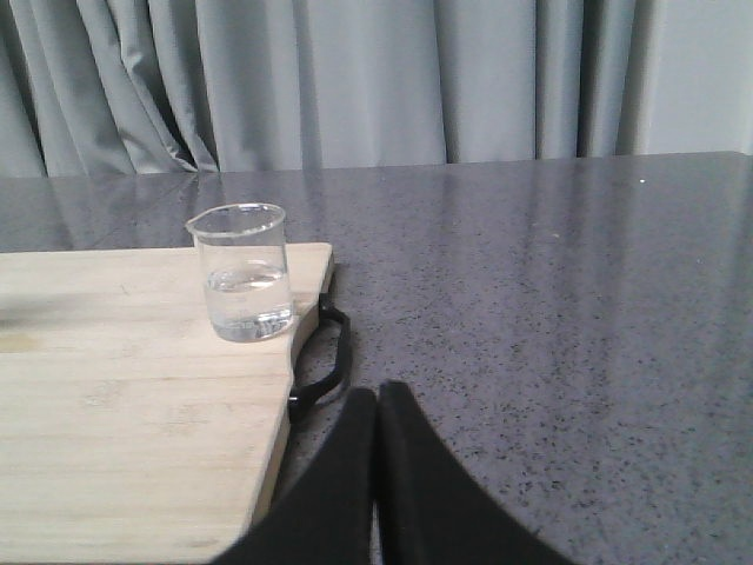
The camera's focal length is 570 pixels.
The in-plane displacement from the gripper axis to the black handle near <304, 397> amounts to 3.3 centimetres left and 7.3 centimetres down.
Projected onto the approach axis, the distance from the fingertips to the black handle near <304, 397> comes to 12.3 centimetres.
